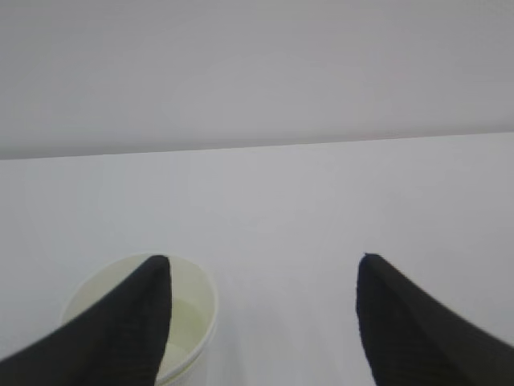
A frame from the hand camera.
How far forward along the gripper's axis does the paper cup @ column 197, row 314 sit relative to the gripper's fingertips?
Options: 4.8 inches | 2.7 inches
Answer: 2.7 inches
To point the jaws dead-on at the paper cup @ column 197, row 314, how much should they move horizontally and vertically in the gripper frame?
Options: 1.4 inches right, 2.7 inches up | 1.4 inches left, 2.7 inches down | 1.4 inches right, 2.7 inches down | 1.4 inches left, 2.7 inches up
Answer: 1.4 inches left, 2.7 inches down
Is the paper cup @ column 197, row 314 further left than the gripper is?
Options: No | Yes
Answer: Yes
